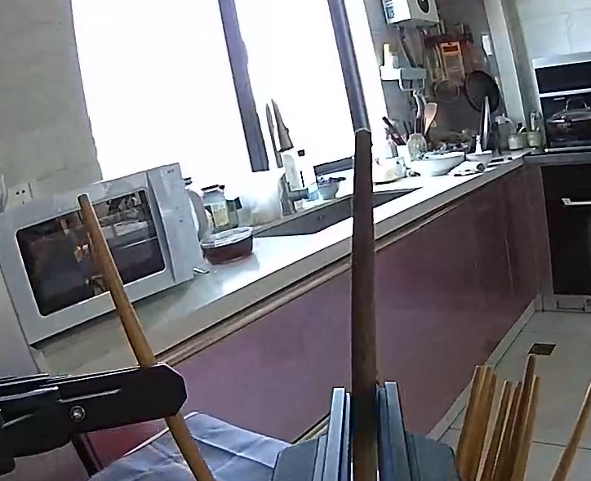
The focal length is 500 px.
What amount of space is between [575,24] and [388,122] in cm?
123.6

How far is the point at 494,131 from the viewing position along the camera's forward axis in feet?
7.762

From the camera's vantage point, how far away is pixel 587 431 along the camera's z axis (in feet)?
4.349

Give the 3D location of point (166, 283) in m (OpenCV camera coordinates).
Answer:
(-0.264, 0.084, 0.995)

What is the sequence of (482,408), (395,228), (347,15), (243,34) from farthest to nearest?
(347,15) → (243,34) → (395,228) → (482,408)

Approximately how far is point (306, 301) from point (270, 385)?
19.6cm

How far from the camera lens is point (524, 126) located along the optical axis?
251.1 cm

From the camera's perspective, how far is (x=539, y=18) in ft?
7.766

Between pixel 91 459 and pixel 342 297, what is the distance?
0.677 metres

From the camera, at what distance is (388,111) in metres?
2.341

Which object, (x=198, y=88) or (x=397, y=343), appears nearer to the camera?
(x=397, y=343)

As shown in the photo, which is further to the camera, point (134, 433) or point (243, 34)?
point (243, 34)

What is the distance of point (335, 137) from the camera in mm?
2362

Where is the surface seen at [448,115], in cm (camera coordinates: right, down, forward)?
(81.5, -69.1, 257.8)

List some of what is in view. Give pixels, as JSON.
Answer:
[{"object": "dark brown chopstick", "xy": [361, 287]}, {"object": "light chopstick", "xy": [125, 305]}]

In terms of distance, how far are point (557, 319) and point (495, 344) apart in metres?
0.505

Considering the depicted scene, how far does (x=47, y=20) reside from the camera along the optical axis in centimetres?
118.9

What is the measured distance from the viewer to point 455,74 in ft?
8.519
